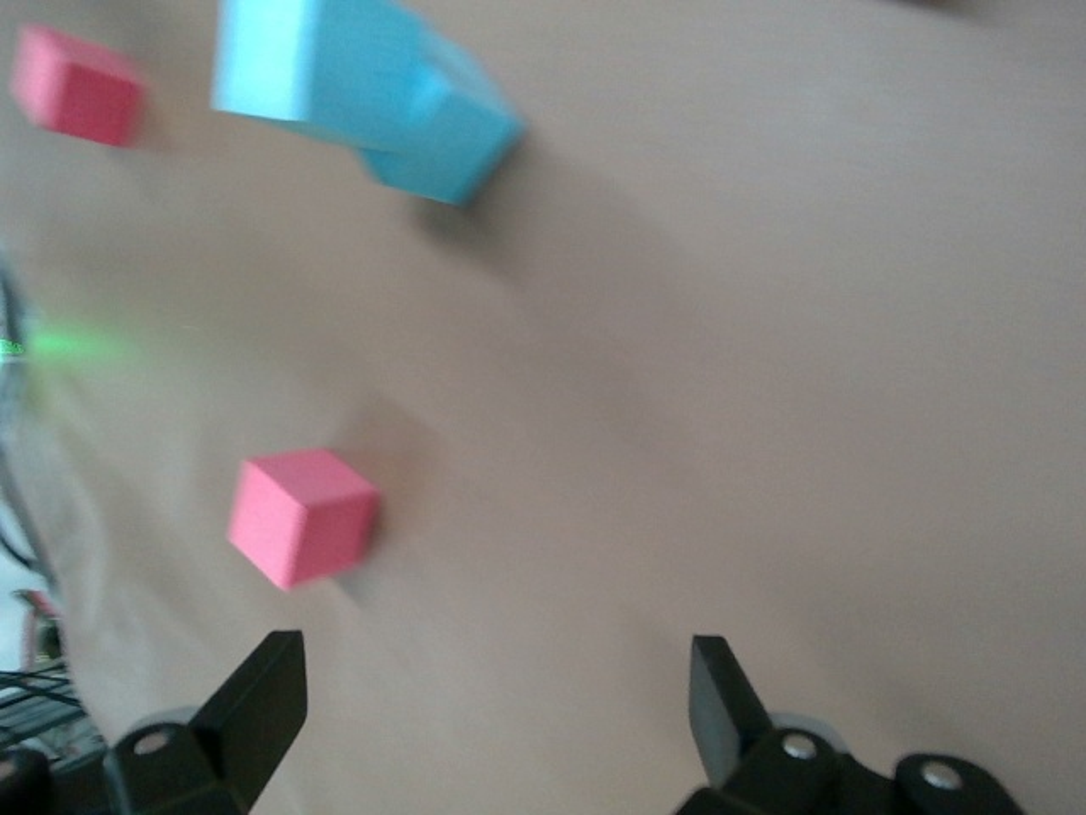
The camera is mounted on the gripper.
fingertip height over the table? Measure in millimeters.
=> 169 millimetres
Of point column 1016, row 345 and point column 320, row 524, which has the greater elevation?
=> point column 320, row 524
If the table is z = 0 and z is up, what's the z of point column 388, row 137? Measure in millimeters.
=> 74 millimetres
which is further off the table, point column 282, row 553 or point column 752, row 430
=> point column 282, row 553
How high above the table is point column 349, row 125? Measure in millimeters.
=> 98 millimetres
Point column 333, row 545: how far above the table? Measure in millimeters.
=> 33 millimetres
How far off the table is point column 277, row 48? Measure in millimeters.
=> 128 millimetres
